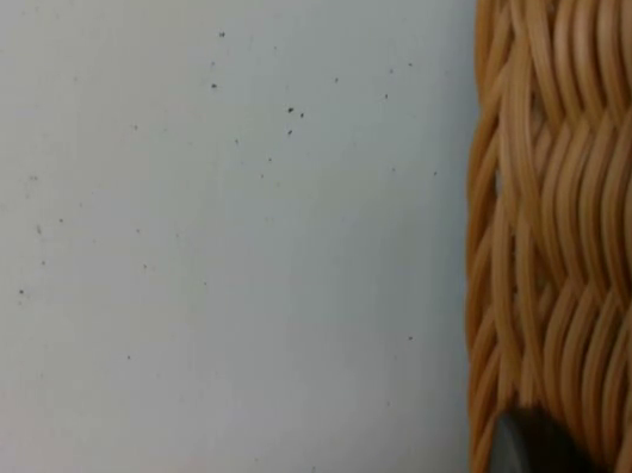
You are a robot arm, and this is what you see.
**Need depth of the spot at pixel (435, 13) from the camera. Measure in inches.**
roughly 8.3in

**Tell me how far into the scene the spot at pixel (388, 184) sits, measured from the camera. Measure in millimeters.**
roughly 208mm

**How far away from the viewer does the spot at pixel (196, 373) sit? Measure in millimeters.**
roughly 180mm

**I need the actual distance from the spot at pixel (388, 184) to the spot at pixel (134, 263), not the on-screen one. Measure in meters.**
roughly 0.077m

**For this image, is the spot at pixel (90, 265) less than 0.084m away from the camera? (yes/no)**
no

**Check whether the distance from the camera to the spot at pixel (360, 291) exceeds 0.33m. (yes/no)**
no

